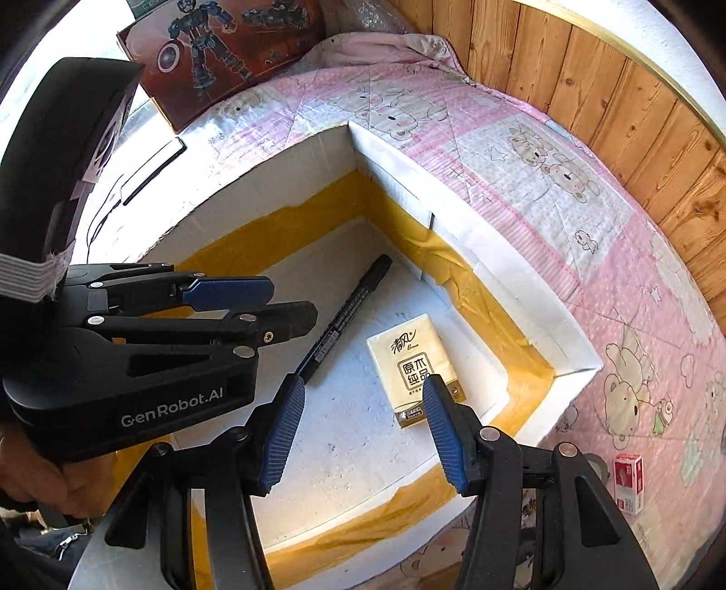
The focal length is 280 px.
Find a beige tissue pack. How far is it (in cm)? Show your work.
Location: (407, 353)
Endpoints: (383, 384), (447, 356)
Size in the image = √((447 - 383)² + (384 - 356)²) = 70 px
Physical size ≈ 5.2 cm
Distance = focal length × physical size / size in the image = 280 × 5.2 / 70 = 20.8 cm
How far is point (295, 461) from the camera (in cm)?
20.7
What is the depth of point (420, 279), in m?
0.24
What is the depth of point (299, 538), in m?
0.18
